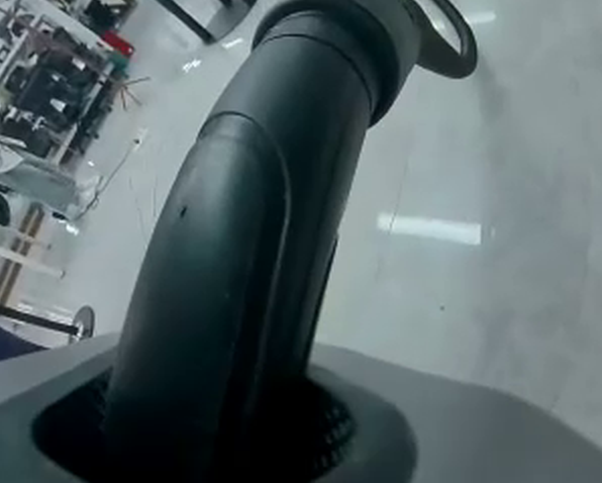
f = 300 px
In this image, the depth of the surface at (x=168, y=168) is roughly 1.388 m.
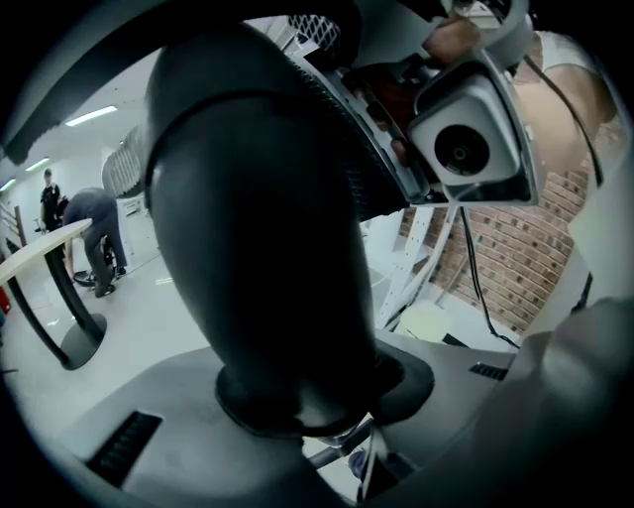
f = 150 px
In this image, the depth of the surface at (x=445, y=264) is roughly 0.889 m.
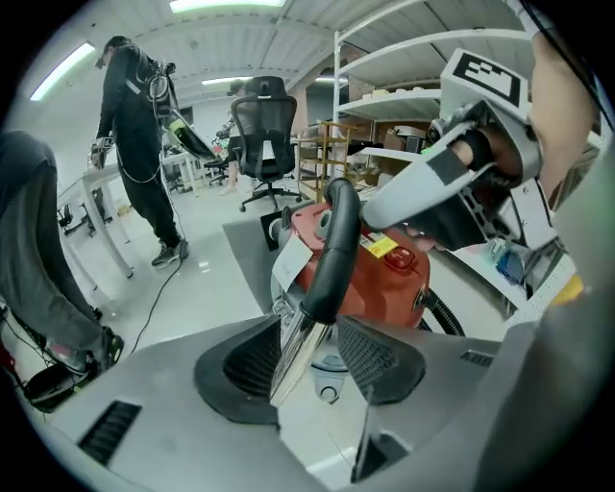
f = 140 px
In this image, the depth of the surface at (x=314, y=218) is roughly 0.255 m.
